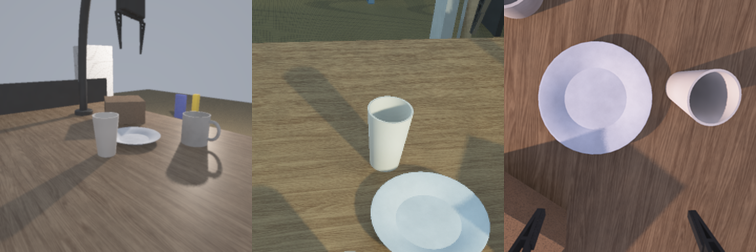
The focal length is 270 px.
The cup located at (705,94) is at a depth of forty-one centimetres.
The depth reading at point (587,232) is forty-eight centimetres.
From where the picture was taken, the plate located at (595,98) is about forty-two centimetres away.
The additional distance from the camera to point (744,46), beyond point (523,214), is eight centimetres.
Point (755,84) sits forty-seven centimetres from the camera.
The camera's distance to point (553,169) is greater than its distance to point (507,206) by eight centimetres.
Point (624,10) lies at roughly thirty-nine centimetres from the camera.
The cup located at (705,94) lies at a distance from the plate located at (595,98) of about seventeen centimetres.
